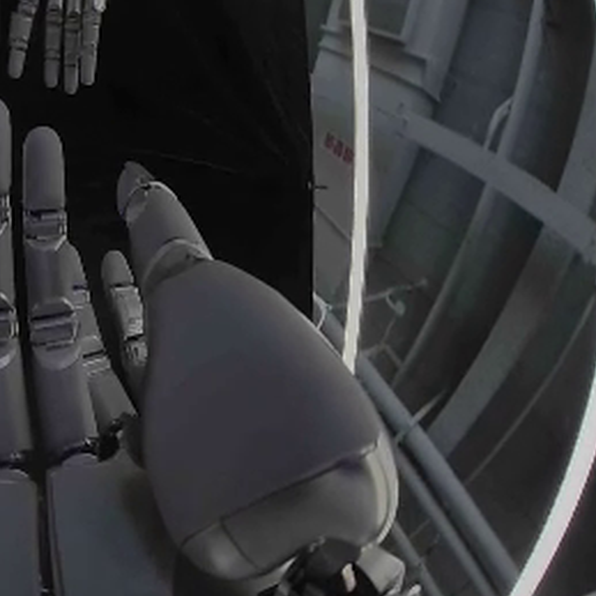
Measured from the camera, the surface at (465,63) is 1842 millimetres away.
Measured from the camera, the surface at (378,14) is 1929 millimetres away.
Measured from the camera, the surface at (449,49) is 1876 millimetres away.
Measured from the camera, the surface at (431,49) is 1854 millimetres away.
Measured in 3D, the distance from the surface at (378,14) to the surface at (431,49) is 444 millimetres.
